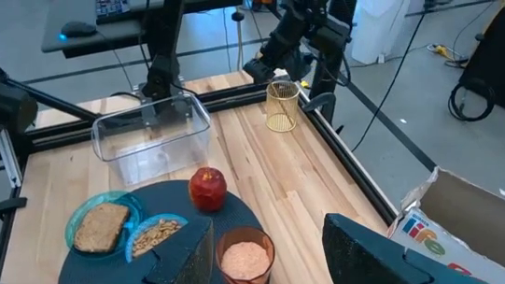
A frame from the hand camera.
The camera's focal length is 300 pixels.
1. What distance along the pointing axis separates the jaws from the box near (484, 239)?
128 millimeters
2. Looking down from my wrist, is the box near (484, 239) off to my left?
No
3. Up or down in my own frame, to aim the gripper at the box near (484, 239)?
Down
